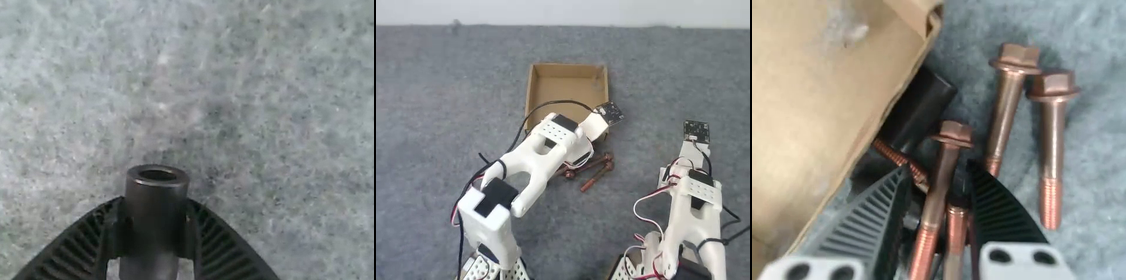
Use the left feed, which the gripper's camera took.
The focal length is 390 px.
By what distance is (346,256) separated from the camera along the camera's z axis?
5.40 inches

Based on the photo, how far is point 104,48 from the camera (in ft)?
0.410

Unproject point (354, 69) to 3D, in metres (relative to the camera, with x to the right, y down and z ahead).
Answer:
(0.055, -0.024, 0.131)

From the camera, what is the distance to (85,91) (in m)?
0.126

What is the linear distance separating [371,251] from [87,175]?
4.04 inches

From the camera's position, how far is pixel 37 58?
0.124 m

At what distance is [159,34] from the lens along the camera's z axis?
0.125 m

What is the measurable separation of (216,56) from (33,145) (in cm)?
6.7

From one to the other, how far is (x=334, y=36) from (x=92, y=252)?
0.332ft

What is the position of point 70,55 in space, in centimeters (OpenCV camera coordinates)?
(-3.8, -2.7, 12.5)

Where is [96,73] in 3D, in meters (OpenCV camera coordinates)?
(-0.029, -0.022, 0.126)

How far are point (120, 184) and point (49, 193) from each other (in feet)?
0.079

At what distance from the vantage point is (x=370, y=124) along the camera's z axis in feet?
0.436

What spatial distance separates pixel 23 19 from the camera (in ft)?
0.402

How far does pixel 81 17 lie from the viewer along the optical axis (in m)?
0.124

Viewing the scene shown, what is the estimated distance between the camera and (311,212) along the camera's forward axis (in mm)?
135
